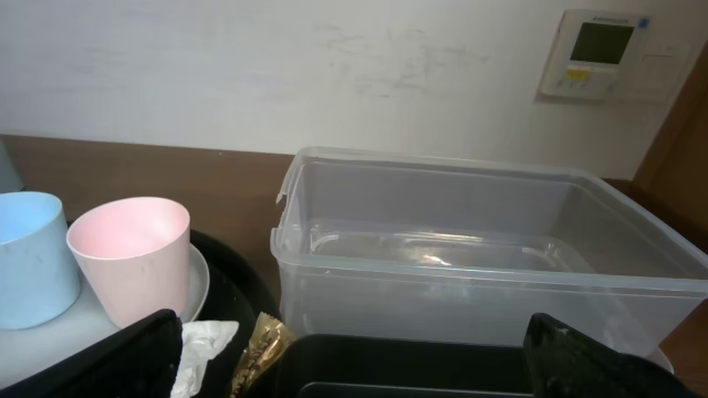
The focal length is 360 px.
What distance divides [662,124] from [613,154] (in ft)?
0.279

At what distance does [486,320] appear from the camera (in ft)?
0.846

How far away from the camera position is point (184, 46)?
1.750ft

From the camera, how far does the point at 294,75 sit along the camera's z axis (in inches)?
22.00

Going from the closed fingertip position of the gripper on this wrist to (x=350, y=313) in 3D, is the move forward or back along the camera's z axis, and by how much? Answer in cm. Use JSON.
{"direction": "forward", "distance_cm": 15.9}

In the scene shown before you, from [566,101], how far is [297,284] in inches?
22.50

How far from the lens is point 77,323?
0.911 ft

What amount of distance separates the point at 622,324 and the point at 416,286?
0.165 meters

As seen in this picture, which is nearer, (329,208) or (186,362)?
(186,362)

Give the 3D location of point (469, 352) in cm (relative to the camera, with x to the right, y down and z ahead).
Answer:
(8.8, 11.4, 26.4)

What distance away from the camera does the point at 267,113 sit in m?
0.588

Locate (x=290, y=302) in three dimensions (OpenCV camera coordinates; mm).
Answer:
(-42, 73, 249)

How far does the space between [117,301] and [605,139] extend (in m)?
0.741

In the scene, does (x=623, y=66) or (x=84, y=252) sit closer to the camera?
(x=84, y=252)

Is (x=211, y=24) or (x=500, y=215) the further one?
(x=211, y=24)

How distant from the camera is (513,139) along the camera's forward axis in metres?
0.622

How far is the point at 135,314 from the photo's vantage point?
27.5 centimetres

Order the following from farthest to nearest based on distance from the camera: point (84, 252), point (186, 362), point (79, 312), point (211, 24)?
point (211, 24)
point (79, 312)
point (84, 252)
point (186, 362)

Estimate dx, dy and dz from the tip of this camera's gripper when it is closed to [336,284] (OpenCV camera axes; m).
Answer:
(-0.009, 0.023, 0.143)

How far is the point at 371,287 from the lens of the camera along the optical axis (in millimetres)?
239

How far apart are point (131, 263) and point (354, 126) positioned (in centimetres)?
42.4

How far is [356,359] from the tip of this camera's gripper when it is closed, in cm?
18.3

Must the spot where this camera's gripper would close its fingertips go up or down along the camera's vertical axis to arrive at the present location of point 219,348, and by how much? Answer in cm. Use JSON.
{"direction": "down", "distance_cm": 6.0}

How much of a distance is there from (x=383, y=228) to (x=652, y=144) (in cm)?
55.2

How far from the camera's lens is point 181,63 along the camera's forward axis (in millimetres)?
545

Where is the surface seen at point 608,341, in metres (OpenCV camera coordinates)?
(0.198, 0.110, 0.272)

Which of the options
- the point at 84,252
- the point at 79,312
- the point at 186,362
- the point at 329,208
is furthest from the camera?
the point at 329,208
